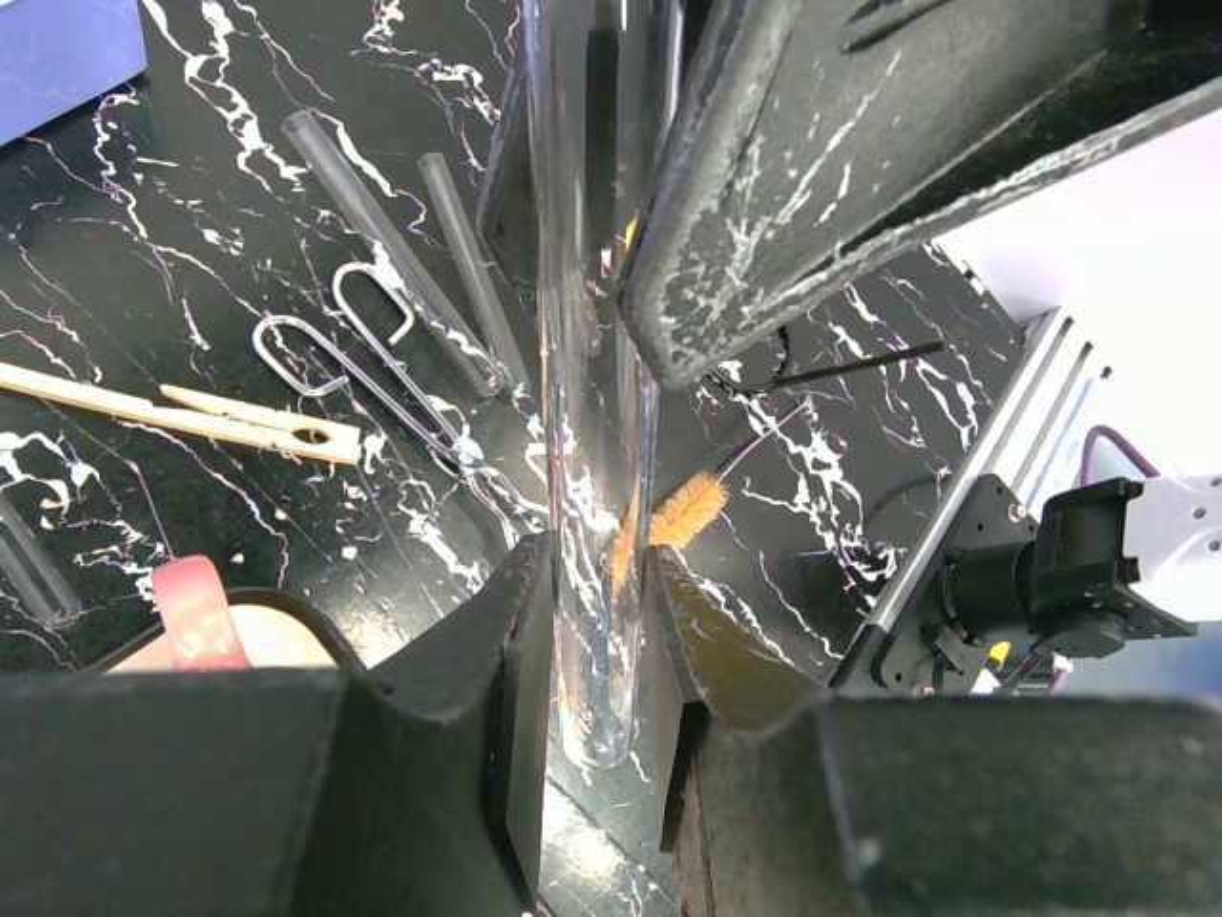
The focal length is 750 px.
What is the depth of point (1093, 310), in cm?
65.6
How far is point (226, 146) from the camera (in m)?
0.383
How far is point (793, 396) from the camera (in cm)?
50.7
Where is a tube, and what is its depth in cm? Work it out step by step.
Position in the image: (316, 148)
Edges: (292, 114), (495, 392)
Apparent size = sqrt((495 - 292)^2 + (392 - 114)^2) = 344 px
True size: about 18.0 cm
Depth = focal length * true size / apparent size = 750 * 18.0 / 344 = 39.2 cm
